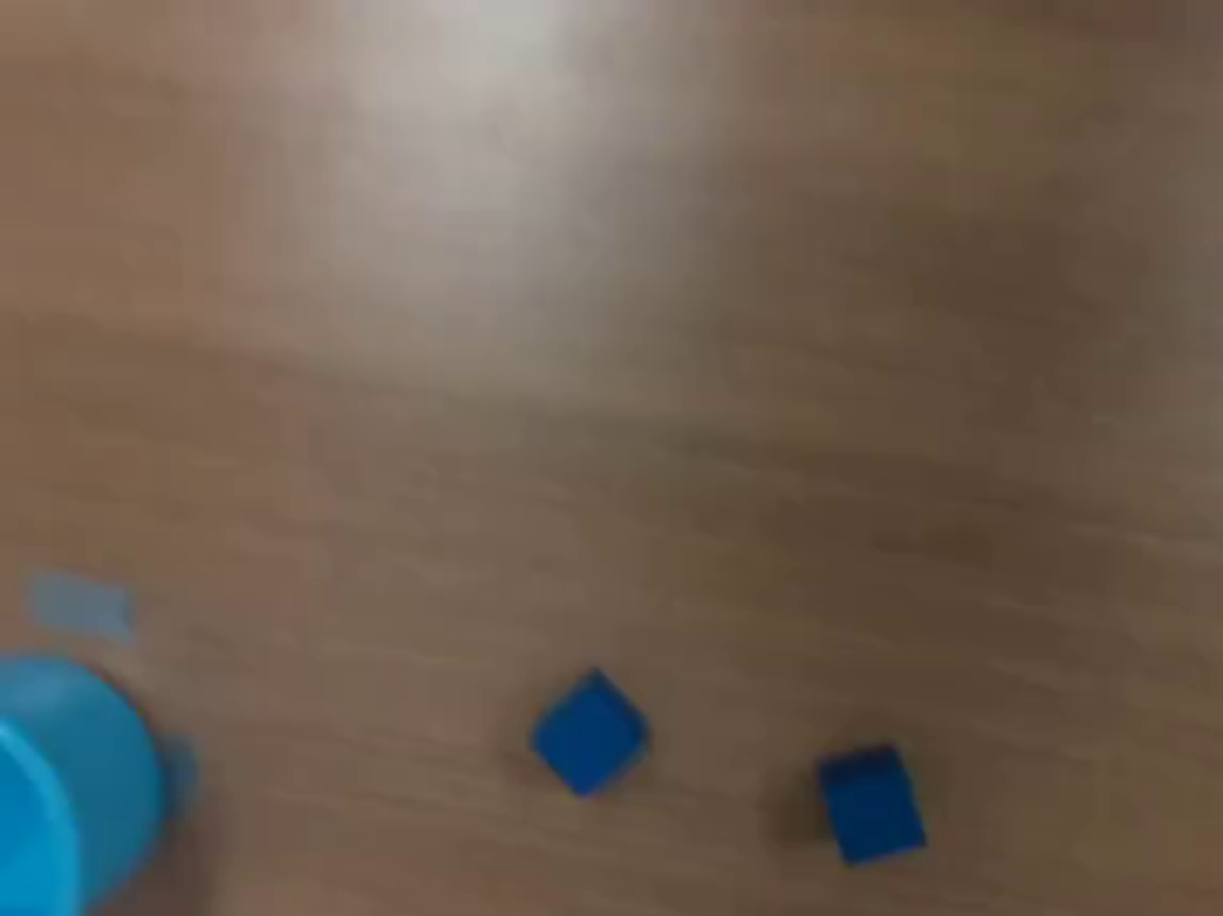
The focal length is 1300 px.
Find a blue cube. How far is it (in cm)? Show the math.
Position in the image: (865, 784)
Edge pixels: (856, 752), (886, 855)
Apparent span = √((886 - 856)² + (855 - 752)²) = 107 px
Actual span ≈ 3.3 cm
Depth = focal length × actual span / apparent span = 1300 × 3.3 / 107 = 40.1 cm
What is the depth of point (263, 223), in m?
0.40
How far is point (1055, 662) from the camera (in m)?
0.41
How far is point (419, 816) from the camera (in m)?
0.42
